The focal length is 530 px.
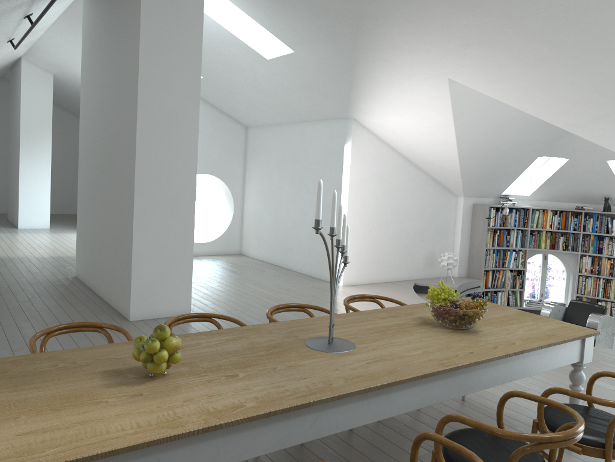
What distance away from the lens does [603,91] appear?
5.07 metres

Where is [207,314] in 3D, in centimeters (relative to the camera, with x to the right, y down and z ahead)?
(-67, 66, 355)

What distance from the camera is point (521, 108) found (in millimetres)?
5954

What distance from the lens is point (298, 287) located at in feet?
26.5

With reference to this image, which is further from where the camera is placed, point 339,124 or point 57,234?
point 57,234

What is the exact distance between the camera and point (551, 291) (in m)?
25.9

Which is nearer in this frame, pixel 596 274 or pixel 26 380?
pixel 26 380

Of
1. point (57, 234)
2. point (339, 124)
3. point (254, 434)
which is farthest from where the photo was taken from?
point (57, 234)

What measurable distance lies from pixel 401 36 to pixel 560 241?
621 centimetres

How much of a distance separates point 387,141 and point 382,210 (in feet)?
3.65

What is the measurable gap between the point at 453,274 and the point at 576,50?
228 inches

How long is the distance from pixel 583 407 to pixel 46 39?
1117 centimetres

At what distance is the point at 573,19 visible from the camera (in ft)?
14.2

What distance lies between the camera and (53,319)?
224 inches

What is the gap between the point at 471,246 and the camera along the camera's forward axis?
986 centimetres

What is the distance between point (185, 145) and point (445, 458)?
14.8ft

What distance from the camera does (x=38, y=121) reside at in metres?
13.1

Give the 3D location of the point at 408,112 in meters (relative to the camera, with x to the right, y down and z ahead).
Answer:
(1.36, -1.39, 7.21)

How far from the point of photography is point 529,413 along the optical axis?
13.1ft

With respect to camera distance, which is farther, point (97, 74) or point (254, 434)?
point (97, 74)

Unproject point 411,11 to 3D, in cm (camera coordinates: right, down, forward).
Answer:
(99, -193, 506)

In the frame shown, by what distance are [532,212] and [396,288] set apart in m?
3.40

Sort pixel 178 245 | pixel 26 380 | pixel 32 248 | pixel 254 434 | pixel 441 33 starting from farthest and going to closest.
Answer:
pixel 32 248 → pixel 178 245 → pixel 441 33 → pixel 26 380 → pixel 254 434
